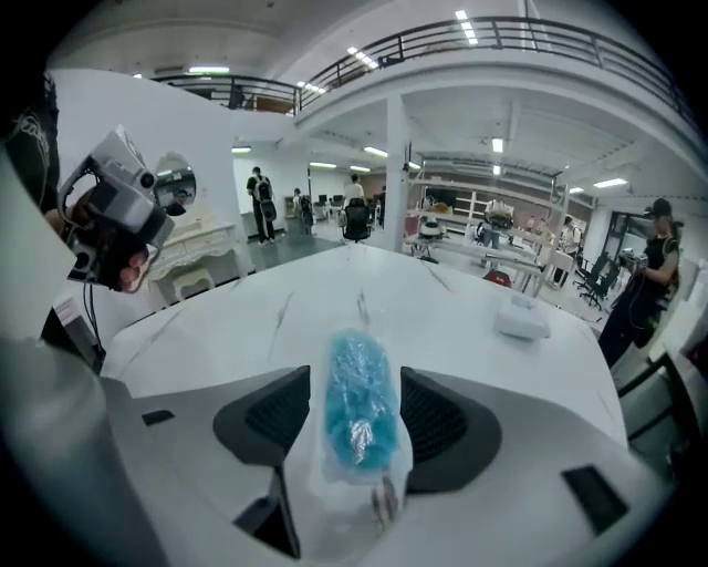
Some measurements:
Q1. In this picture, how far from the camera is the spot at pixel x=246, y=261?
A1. 70.9 in

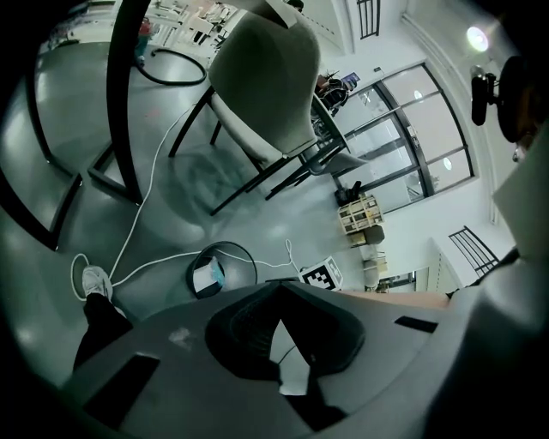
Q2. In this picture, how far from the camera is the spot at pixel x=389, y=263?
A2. 130.7 in

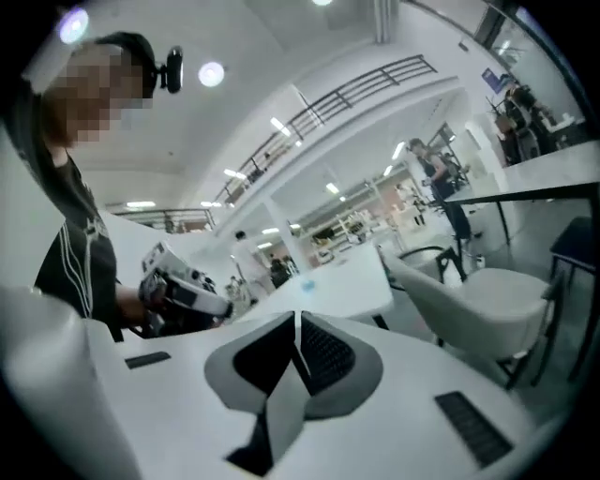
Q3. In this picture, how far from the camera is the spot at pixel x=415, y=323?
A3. 32.5 in

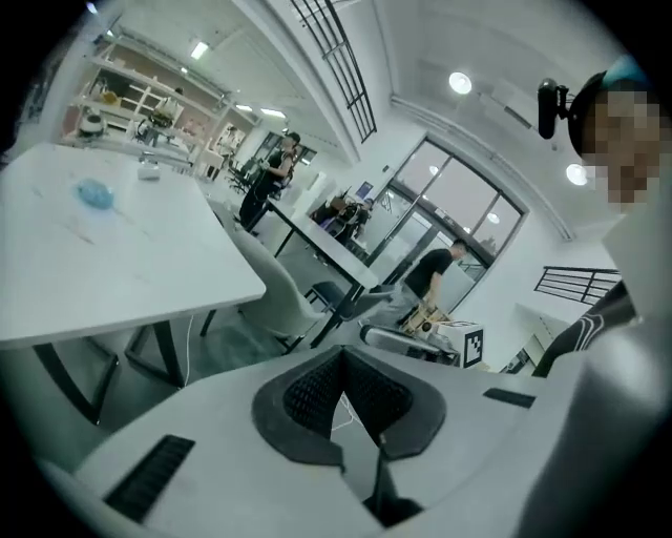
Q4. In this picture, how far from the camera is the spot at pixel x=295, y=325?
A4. 20.4 in

